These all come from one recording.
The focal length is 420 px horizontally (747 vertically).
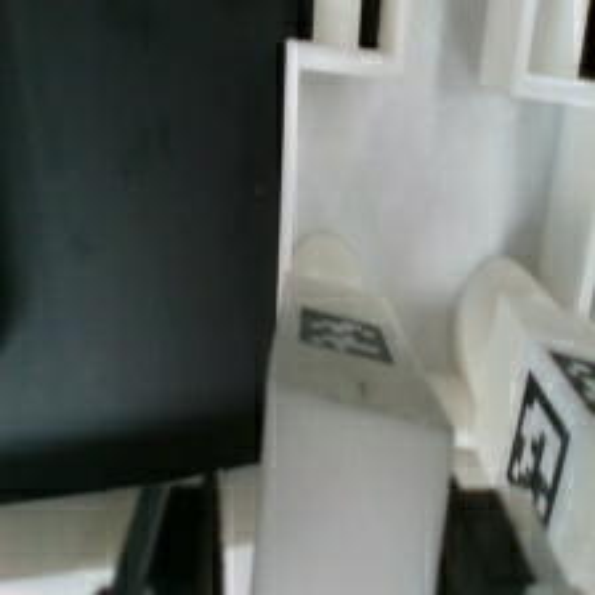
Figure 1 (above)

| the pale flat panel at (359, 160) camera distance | 15.5 centimetres |
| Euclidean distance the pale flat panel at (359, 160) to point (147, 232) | 8.2 centimetres |
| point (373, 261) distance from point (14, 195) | 13.7 centimetres |
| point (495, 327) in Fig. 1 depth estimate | 13.6 centimetres |
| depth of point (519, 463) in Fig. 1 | 11.7 centimetres |
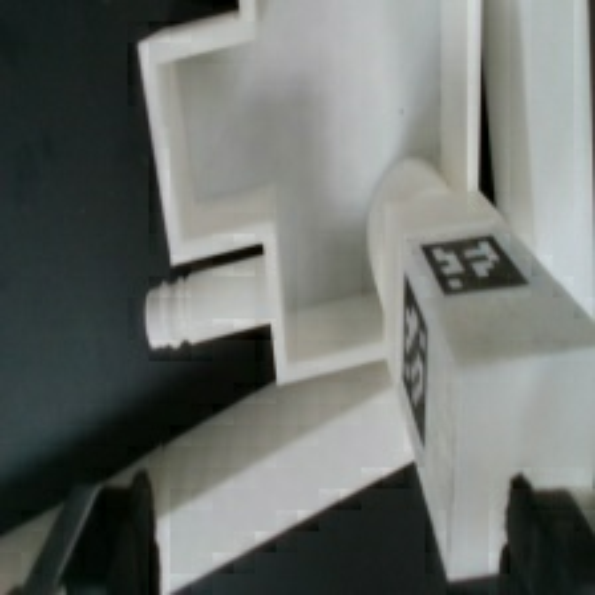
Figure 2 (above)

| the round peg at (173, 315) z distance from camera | 15.3 centimetres |
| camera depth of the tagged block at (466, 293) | 9.9 centimetres |
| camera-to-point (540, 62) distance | 13.0 centimetres |
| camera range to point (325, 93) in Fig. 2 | 15.5 centimetres |
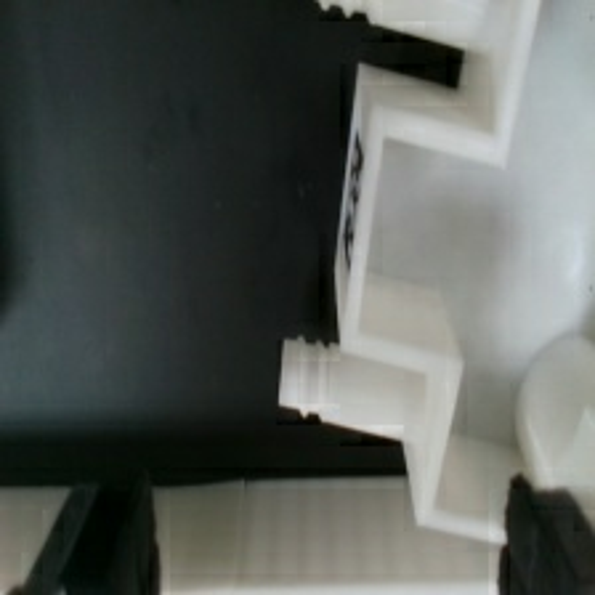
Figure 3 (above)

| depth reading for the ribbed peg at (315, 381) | 13.2 centimetres |
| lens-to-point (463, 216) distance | 13.5 centimetres |
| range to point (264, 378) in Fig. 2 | 18.4 centimetres |
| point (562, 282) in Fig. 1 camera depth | 14.8 centimetres |
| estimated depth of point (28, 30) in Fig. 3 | 12.6 centimetres |
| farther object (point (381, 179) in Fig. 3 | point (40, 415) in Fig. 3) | point (40, 415) in Fig. 3 |
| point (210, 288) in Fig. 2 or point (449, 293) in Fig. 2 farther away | point (210, 288) in Fig. 2 |
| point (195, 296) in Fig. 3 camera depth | 14.7 centimetres |
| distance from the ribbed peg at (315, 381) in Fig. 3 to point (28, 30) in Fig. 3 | 10.6 centimetres |
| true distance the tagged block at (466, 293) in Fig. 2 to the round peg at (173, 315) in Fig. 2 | 10.1 centimetres |
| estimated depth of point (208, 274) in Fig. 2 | 15.6 centimetres |
